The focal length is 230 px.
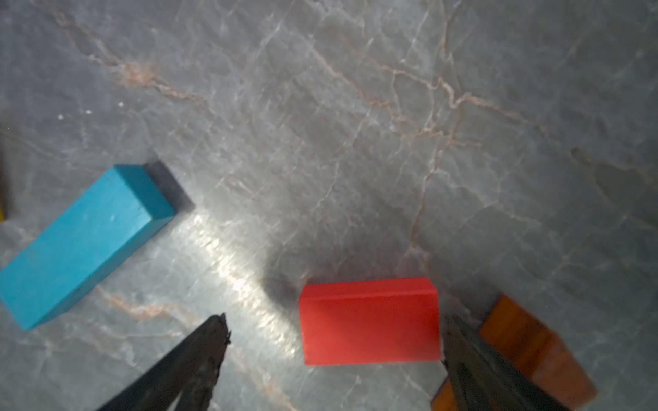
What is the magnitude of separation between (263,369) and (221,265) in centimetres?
5.5

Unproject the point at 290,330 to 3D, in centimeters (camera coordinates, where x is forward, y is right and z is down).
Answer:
(11.7, -2.0, 6.2)

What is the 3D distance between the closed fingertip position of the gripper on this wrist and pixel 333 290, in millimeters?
16

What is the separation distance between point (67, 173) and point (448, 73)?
19.5cm

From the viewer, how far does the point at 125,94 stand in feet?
0.38

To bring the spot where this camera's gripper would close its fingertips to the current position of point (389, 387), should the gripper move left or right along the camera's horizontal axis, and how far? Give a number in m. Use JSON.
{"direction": "right", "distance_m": 0.030}

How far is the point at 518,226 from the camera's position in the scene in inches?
4.20

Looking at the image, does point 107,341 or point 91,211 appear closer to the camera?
point 91,211

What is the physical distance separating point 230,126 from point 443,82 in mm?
101

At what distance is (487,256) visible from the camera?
109 millimetres

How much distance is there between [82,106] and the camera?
11.6cm

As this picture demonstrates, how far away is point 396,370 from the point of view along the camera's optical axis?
0.12m

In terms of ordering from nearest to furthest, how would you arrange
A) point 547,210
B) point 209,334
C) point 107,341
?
point 209,334
point 547,210
point 107,341

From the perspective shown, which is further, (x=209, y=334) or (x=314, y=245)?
(x=314, y=245)

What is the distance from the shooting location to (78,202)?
0.344 feet

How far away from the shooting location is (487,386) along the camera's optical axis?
0.07 metres

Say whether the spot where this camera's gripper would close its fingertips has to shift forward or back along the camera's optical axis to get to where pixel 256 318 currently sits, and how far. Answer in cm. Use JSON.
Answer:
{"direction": "forward", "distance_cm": 2.3}

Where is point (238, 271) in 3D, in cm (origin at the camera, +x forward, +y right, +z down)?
(11.7, -4.6, 3.3)

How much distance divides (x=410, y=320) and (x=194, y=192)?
0.381 ft

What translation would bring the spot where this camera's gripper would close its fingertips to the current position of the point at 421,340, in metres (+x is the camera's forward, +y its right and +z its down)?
(0.004, 0.039, 0.005)

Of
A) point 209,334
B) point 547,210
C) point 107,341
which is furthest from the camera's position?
point 107,341

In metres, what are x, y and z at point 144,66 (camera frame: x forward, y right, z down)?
(0.112, -0.091, -0.061)

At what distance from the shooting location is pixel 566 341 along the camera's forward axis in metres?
0.11

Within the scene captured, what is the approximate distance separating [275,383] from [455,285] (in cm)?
10.3

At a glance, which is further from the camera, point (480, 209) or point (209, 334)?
point (480, 209)

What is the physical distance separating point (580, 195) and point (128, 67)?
0.724 ft

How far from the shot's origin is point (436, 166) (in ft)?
0.35
